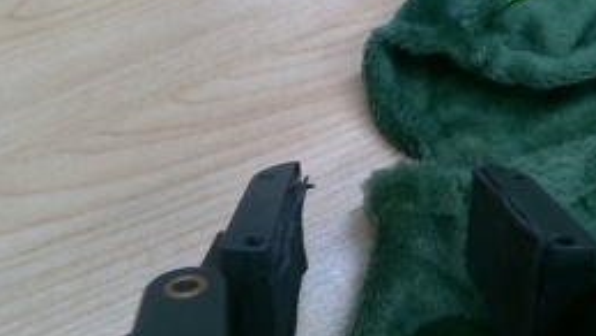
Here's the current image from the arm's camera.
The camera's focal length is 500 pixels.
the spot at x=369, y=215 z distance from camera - 4.8 inches
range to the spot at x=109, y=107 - 5.7 inches
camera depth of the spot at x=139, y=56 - 6.0 inches
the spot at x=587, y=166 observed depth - 4.8 inches
